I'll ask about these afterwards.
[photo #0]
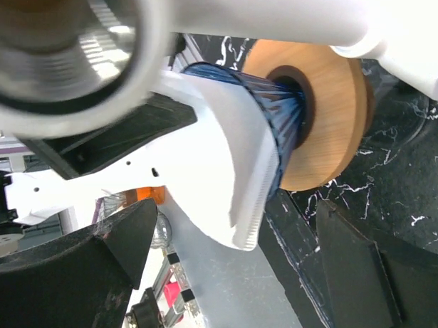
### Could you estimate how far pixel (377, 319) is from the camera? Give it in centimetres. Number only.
7.5

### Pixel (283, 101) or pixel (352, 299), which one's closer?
pixel (352, 299)

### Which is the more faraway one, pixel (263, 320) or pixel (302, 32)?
pixel (263, 320)

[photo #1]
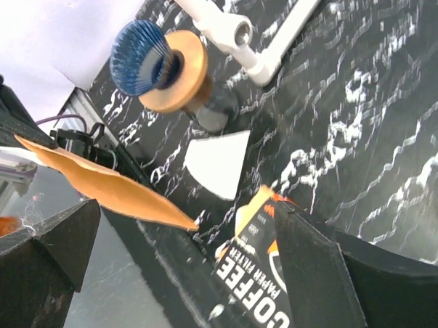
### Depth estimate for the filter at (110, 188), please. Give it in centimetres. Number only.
21.1

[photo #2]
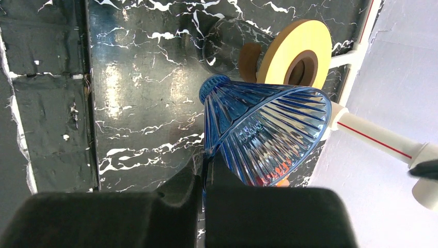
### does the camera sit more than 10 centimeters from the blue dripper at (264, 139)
Yes.

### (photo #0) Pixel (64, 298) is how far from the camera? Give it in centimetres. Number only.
7.9

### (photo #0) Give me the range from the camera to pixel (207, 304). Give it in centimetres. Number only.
74.2

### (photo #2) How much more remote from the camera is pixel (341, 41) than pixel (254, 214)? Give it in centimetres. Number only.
51.4

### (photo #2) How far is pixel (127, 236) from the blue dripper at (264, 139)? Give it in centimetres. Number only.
15.7

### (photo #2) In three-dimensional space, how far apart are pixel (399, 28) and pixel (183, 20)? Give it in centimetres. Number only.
61.3

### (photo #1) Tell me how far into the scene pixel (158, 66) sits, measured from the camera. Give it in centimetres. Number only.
42.0

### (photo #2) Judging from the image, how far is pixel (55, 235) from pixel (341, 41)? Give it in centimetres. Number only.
64.8

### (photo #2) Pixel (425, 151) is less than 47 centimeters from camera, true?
Yes.

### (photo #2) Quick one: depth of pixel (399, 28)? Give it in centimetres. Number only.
58.8

